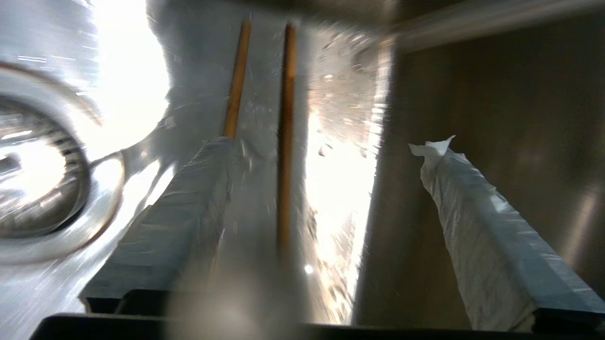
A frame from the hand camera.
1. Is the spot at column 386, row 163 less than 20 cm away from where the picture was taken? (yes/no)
No.
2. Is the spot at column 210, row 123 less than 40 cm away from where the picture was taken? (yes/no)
Yes.
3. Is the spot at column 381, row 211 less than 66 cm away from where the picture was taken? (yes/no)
Yes.
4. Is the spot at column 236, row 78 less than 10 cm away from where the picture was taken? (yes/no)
No.
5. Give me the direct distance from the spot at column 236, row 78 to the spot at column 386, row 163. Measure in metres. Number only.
0.167
